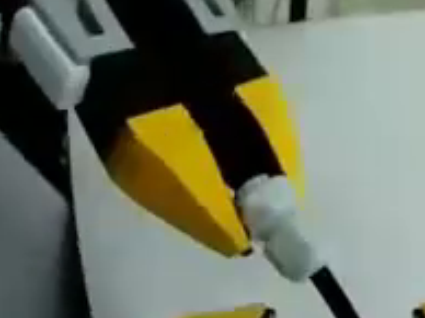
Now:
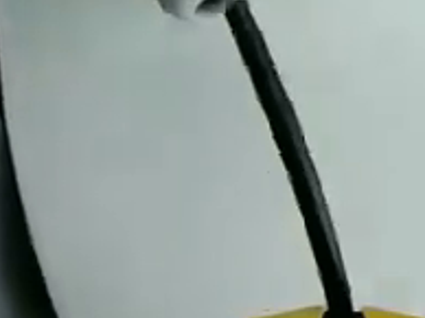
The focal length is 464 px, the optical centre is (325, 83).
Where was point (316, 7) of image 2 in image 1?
[365, 120]
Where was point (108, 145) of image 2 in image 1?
[164, 246]
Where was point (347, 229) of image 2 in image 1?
out of view
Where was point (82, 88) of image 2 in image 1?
hidden
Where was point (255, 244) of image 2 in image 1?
out of view
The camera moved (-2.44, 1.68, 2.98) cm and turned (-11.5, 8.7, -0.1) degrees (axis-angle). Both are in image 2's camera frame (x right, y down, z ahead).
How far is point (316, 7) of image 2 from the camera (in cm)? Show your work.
Match in image 1: (365, 120)
Lens distortion: small
Without the rotation = (365, 120) rotated by (11.5, -8.7, 0.1) degrees = (294, 26)
Disparity in x = 294 − 316 = -22 px
Pixels from centre = 294 − 325 = -31 px
Depth = (focal length × move right − pixels from centre × move ahead) ÷ disparity = (464 × (-2.44) − (-31) × 2.98) ÷ (-22) = (-1132.16 − (-92.38)) ÷ (-22) = -1039.78 ÷ (-22) = 47.3 cm
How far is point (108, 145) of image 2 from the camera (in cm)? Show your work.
Match in image 1: (164, 246)
Lens distortion: too large to triangulate
Estimated depth ≈ 30.4 cm
